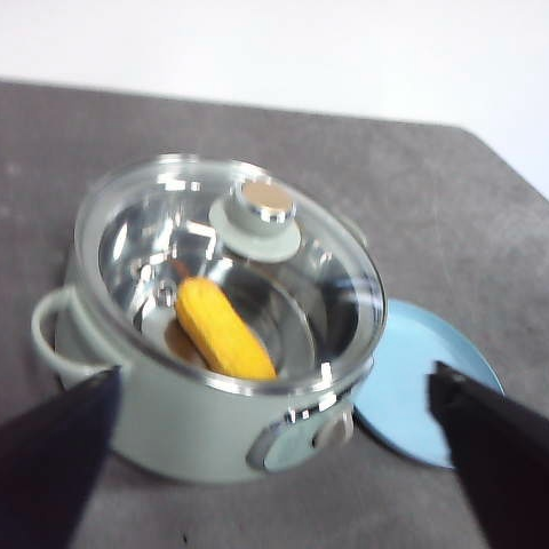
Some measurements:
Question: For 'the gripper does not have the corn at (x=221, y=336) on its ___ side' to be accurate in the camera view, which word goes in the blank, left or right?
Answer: Right

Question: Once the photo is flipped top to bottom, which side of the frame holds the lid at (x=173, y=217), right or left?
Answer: Left

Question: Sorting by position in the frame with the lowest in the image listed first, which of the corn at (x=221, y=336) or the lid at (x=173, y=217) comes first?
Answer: The corn

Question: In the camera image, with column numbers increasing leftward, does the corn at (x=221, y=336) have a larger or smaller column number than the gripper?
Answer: Larger

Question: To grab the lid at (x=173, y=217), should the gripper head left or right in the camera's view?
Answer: Left

